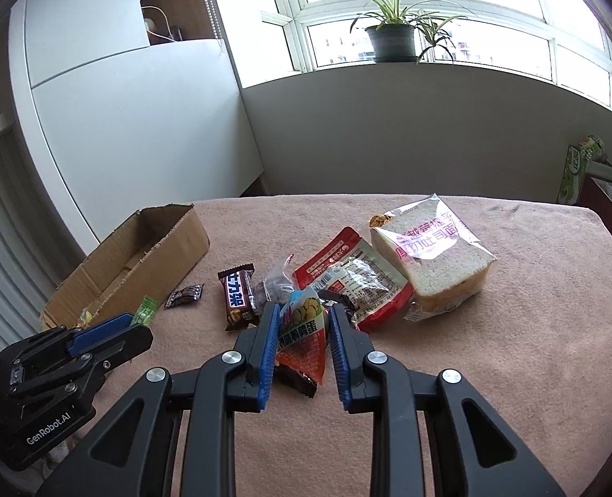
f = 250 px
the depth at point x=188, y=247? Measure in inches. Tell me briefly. Along the camera's viewing axis, point x=188, y=247 is 11.3 inches out.
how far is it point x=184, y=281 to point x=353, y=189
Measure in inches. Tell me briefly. The segment joining point x=184, y=281 and point x=353, y=189 has a length of 26.1 inches.
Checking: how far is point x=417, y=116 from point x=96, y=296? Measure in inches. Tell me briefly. As the crow flies, point x=417, y=116 to point x=96, y=296 is 33.5 inches.
